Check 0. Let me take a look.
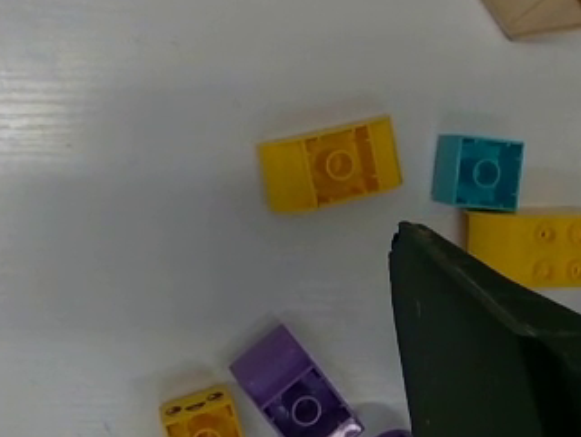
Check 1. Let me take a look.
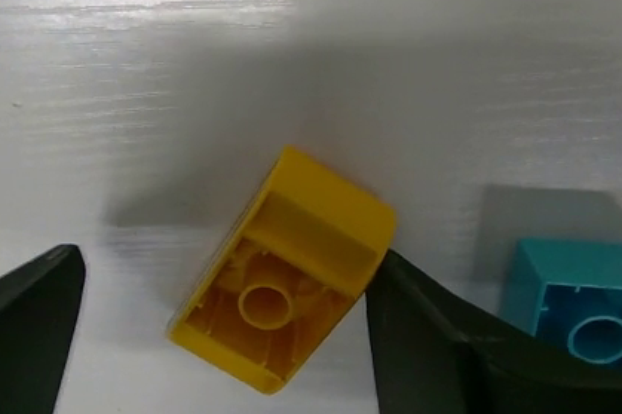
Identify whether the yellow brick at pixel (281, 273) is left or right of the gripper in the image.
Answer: Right.
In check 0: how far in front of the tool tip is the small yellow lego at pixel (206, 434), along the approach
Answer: 2.0 centimetres.
